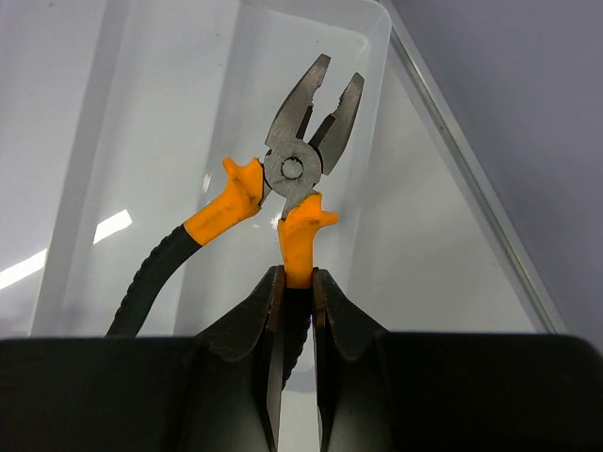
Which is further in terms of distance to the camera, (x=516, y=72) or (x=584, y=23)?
(x=516, y=72)

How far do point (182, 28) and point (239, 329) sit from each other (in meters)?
0.25

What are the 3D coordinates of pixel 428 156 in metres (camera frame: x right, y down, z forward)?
(0.099, -0.052, 0.283)

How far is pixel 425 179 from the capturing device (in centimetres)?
28.2

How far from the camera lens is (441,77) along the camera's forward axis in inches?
12.23

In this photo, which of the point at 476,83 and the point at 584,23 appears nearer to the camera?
the point at 584,23

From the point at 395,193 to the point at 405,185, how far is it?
0.01m

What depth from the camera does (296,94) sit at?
0.13 meters

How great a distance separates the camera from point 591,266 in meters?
0.28

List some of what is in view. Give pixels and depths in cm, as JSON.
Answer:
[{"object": "white tray", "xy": [171, 104], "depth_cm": 25.8}]

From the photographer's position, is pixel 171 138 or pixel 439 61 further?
pixel 439 61

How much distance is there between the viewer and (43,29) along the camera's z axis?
0.25m

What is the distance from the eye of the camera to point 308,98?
13.3 centimetres

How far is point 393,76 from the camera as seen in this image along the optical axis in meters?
0.28

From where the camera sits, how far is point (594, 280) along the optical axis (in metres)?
0.28

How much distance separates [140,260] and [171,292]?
0.03 meters

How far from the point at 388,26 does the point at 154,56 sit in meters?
0.17

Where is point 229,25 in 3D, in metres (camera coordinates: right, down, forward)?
(-0.050, -0.143, 0.266)
